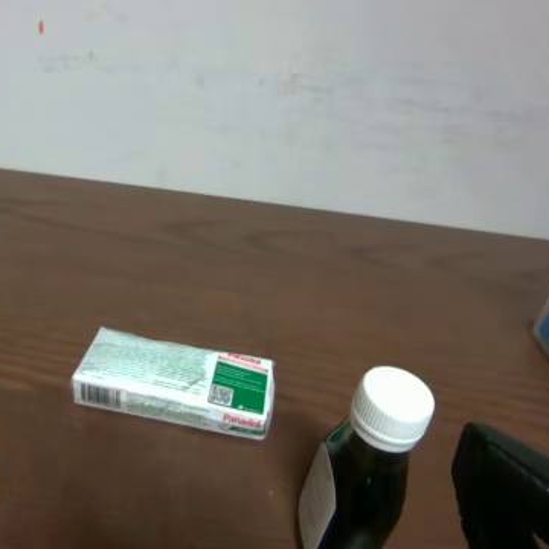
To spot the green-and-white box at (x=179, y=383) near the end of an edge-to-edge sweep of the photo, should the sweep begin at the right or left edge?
right
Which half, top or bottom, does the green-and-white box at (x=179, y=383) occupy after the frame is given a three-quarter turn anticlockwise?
top
